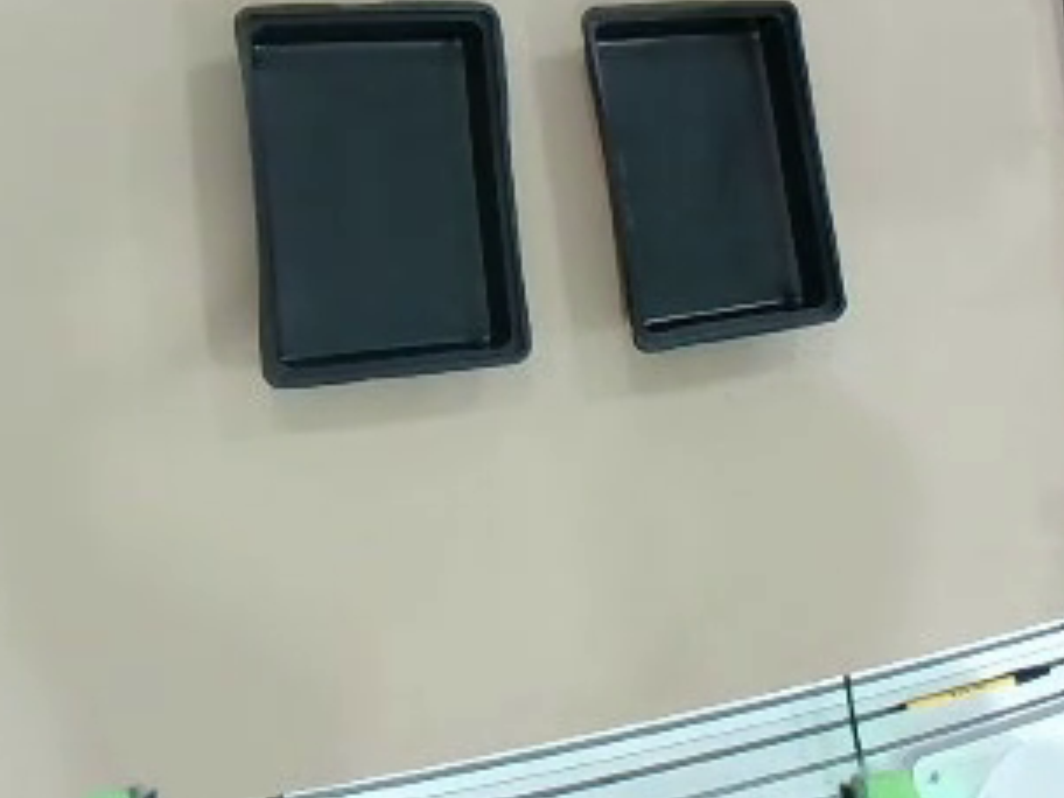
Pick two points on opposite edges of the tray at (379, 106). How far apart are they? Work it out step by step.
Physical size ≈ 19.0 cm
Opposite edges: (370, 10), (397, 376)
Apparent size = √((397 - 370)² + (376 - 10)²) = 367 px
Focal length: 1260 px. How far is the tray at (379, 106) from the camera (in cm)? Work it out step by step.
Depth = focal length × physical size / apparent size = 1260 × 19.0 / 367 = 65.2 cm
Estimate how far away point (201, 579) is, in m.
0.628
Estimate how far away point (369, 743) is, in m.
0.660
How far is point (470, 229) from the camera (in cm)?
66.5
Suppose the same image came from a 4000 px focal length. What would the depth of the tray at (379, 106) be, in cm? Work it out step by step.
Depth = focal length × physical size / apparent size = 4000 × 19.0 / 367 = 207.1 cm
